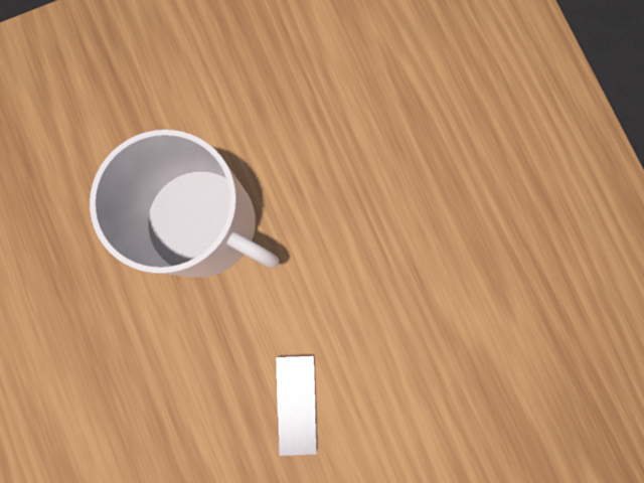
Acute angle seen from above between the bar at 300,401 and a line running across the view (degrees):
88
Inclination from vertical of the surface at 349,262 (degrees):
90
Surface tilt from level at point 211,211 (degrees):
0
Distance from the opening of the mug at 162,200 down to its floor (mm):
93
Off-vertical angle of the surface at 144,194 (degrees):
0
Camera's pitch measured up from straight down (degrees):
6
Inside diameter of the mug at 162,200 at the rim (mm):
86
